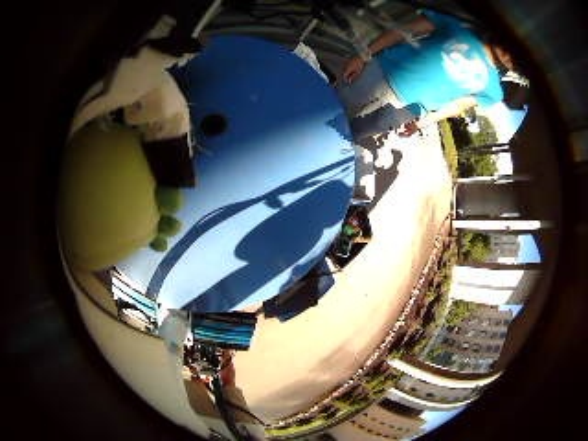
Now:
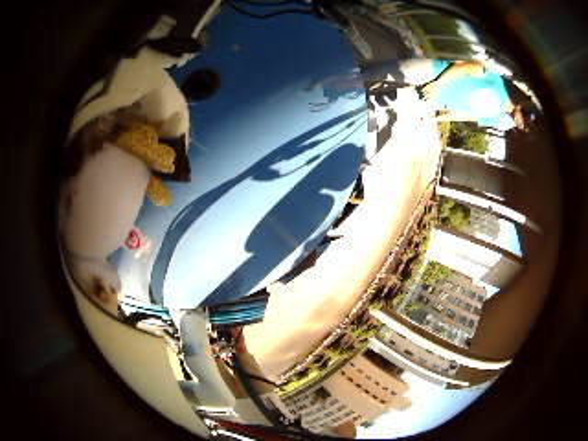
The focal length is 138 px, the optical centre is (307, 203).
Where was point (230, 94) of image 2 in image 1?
[235, 136]
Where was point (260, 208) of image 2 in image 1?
[250, 225]
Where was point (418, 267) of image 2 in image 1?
[441, 309]
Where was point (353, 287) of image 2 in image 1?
[368, 336]
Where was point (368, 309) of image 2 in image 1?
[386, 360]
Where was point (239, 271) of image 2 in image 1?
[225, 281]
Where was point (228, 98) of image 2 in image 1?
[233, 138]
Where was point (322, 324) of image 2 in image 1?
[331, 375]
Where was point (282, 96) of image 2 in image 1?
[274, 138]
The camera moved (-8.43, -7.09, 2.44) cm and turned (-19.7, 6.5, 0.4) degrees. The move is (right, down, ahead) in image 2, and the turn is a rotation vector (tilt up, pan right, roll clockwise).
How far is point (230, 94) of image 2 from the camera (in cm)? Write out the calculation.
Same point in image 1: (235, 136)
Lens distortion: too large to triangulate
Depth by eye ~ 20.3 cm
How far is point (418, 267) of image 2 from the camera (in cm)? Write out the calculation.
Same point in image 1: (441, 309)
Lens distortion: too large to triangulate
Depth by eye ~ 469.9 cm
